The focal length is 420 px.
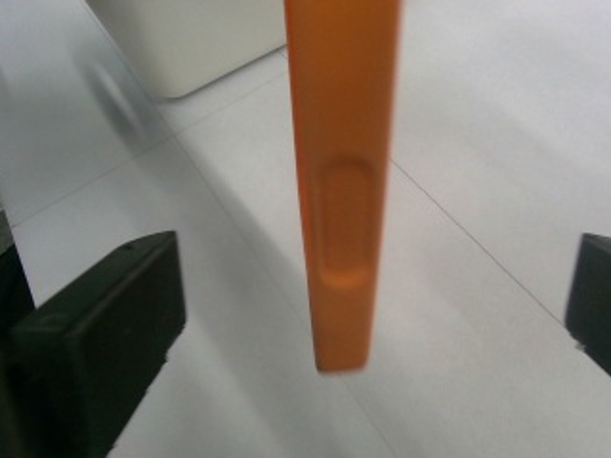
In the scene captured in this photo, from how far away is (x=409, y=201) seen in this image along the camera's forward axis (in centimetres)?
21.8

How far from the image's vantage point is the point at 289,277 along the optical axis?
0.210 meters

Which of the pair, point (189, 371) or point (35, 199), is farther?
point (35, 199)

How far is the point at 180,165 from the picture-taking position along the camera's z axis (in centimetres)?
25.7

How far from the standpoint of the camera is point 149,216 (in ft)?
0.794

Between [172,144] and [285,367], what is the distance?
0.158m

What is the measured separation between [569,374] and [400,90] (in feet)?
0.597

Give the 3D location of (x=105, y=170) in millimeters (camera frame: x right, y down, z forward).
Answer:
(-122, -36, 264)

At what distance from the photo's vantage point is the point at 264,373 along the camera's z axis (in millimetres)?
189

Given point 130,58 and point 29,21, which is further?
point 29,21

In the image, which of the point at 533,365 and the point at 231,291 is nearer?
the point at 533,365

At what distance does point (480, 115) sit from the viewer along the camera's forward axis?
239 millimetres

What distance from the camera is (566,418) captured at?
159 mm

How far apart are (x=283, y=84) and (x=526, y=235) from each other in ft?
0.578

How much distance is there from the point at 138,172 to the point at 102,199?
1.01 inches

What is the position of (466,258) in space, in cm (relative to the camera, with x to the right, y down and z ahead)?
(7.9, 1.5, 19.8)

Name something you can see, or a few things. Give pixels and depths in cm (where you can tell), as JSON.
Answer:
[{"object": "white bin", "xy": [189, 37], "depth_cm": 25.0}, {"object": "case", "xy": [342, 191]}]

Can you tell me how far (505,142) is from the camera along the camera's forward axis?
0.226 metres
